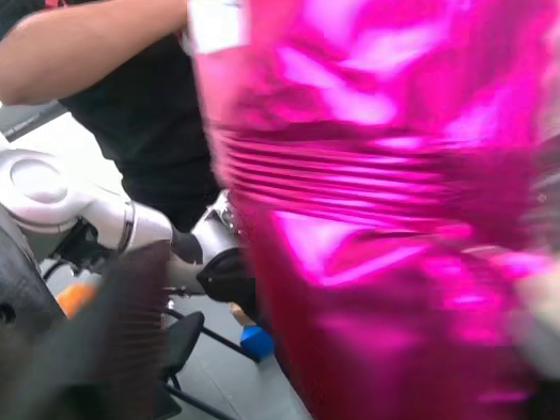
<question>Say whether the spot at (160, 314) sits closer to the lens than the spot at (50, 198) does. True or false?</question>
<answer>True.</answer>
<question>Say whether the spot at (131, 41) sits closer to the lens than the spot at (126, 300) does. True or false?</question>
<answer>False.</answer>
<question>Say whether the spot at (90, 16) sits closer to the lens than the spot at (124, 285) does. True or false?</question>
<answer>False.</answer>
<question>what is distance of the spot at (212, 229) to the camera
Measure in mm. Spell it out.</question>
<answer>Four hundred millimetres.</answer>
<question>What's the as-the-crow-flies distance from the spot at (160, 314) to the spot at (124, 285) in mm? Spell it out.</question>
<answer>Ten millimetres.</answer>
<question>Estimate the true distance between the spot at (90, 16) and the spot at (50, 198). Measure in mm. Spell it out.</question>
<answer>Three hundred eight millimetres.</answer>
